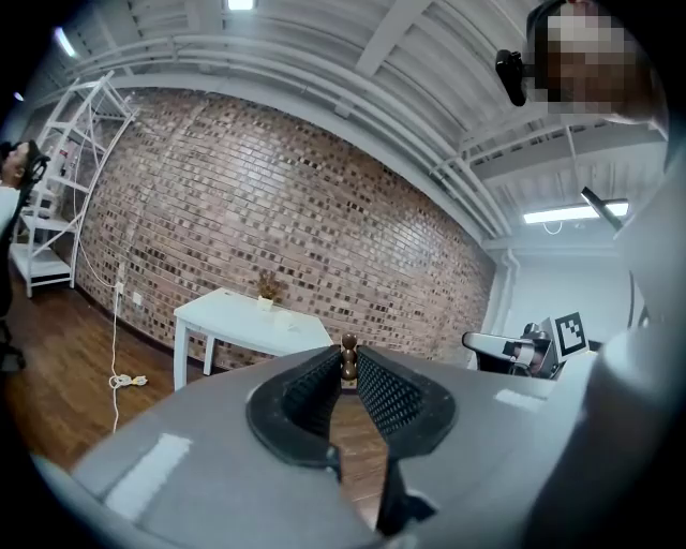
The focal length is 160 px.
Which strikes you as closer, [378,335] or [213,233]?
[213,233]

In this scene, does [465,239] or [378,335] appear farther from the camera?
[465,239]

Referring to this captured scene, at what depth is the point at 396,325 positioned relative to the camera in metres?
1.616

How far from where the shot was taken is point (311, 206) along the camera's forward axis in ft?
4.042

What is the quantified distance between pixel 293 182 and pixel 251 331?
1.109 meters

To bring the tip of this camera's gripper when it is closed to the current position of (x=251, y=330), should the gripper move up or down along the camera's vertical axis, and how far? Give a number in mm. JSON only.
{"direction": "down", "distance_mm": 226}

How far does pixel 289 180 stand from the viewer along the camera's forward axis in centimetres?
115.2

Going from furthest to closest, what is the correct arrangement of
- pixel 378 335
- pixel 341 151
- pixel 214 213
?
pixel 378 335 > pixel 341 151 > pixel 214 213

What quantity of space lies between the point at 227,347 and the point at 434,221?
2443mm

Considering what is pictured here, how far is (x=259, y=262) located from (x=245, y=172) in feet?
2.367

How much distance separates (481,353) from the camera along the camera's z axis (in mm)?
177

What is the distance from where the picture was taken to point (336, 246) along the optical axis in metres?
1.330

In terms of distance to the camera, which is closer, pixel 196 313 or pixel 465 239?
pixel 196 313

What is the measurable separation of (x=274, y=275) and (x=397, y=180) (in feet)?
4.925

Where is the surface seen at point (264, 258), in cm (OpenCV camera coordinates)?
(-60.6, -9.2, 113.0)

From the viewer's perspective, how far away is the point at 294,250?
121.0cm

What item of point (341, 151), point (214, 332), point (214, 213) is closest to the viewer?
point (214, 332)

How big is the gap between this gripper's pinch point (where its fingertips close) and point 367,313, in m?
1.423

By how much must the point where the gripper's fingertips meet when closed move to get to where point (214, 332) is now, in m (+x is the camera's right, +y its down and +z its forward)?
(-0.565, 0.211, 0.445)

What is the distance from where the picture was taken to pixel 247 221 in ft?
3.488

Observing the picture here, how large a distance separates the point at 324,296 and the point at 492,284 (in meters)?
3.299

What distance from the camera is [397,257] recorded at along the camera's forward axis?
1.566 metres

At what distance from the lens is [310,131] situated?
3.832 feet

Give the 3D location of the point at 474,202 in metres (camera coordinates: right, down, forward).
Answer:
(1.565, -0.842, 1.568)

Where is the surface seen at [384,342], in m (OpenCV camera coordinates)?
(0.404, 0.744, 1.576)

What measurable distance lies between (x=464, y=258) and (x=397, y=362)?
2612 millimetres

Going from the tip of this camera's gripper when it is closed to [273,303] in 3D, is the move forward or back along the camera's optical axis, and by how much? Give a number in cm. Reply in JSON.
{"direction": "forward", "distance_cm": 106.5}
